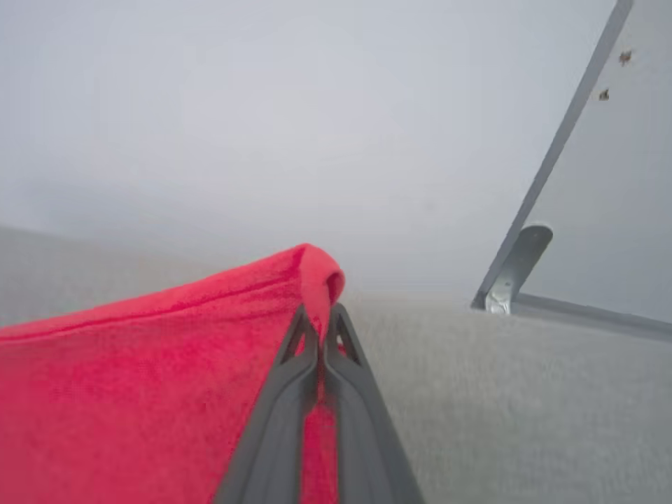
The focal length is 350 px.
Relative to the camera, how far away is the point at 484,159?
1.217 feet

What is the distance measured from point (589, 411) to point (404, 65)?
0.318 meters

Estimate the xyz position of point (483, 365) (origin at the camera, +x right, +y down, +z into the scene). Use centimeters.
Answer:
(11.7, 9.1, 28.2)

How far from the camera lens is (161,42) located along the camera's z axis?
341mm

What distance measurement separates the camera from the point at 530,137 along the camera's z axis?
0.345 meters

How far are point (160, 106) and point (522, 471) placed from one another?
0.487 metres

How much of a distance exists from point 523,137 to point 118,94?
45.3cm

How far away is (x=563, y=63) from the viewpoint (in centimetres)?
30.0

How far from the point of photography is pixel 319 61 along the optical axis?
330 millimetres

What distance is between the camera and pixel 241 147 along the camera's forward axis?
417mm

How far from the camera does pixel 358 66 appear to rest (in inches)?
12.84

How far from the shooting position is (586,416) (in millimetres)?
251

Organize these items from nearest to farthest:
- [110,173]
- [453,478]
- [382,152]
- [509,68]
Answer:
[453,478], [509,68], [382,152], [110,173]

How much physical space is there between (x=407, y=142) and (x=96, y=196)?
489mm

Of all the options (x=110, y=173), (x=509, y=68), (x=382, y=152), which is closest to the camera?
(x=509, y=68)

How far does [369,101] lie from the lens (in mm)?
348

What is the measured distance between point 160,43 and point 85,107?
0.517 feet

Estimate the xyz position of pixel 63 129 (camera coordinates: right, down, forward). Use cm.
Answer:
(-37.3, -16.9, 44.3)

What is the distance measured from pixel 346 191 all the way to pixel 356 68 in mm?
145

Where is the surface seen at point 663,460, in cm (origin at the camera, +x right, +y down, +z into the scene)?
(21.9, 14.0, 23.0)

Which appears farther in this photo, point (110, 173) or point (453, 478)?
point (110, 173)

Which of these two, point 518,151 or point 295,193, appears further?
point 295,193

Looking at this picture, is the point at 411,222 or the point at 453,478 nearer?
the point at 453,478
